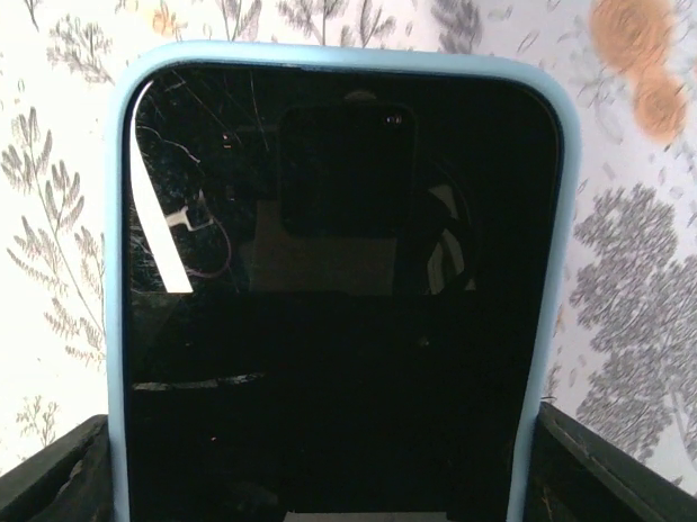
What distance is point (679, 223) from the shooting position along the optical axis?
26.2cm

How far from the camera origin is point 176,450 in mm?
86

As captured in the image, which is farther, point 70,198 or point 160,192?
point 70,198

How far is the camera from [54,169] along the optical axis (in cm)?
17.8

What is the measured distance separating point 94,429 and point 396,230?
0.217ft

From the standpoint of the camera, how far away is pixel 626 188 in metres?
0.252

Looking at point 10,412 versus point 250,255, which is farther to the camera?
point 10,412

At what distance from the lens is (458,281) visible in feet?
0.288

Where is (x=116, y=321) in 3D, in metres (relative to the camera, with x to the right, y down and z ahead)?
(-0.040, 0.010, 0.080)

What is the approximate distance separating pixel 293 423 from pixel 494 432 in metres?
0.038

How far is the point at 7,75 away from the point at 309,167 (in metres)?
0.163

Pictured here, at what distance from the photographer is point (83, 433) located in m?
0.082

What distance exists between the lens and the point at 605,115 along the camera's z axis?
24.7cm

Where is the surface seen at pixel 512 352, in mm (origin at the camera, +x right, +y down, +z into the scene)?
(29, 17, 89)

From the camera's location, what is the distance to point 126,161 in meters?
0.075

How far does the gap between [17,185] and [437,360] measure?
0.567 ft

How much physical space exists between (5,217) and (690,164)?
0.321 meters

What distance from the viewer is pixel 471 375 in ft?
0.298

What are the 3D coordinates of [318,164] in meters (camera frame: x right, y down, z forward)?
(-0.005, -0.016, 0.080)

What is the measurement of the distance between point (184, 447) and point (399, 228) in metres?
0.055

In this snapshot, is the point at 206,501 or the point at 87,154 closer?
the point at 206,501
